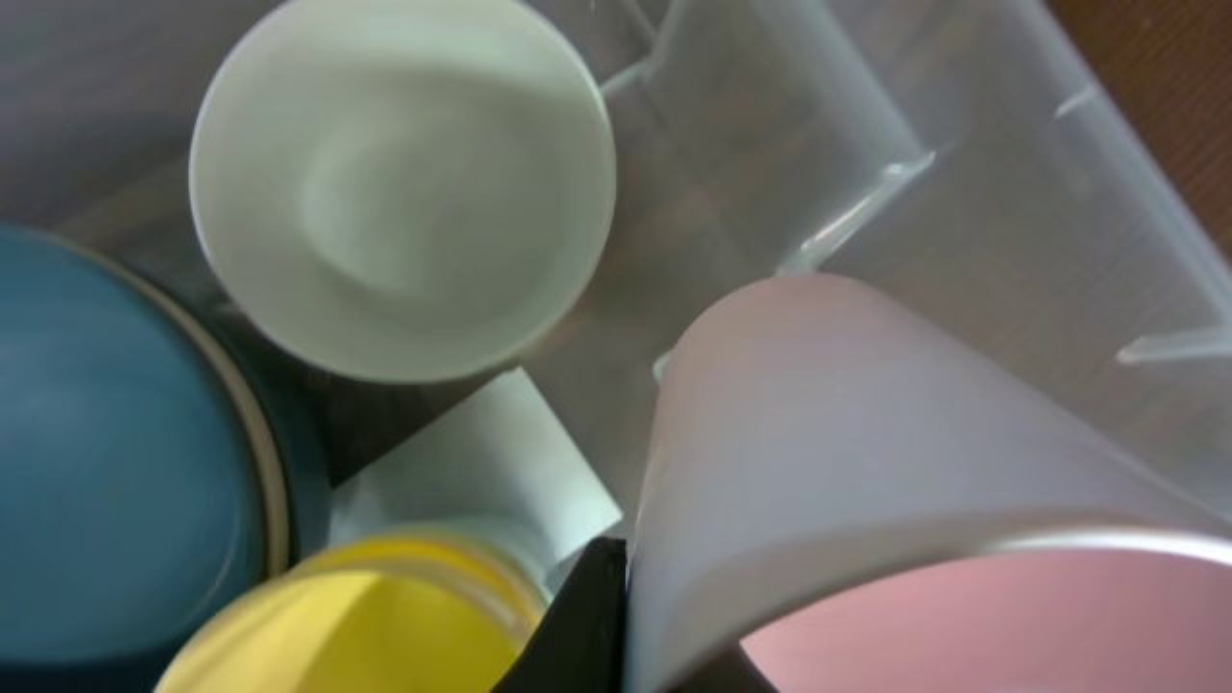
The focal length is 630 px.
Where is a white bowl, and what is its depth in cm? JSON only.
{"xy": [405, 164], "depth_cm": 22.6}
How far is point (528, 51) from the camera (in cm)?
18.8
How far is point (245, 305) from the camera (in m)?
0.17
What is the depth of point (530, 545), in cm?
23.3
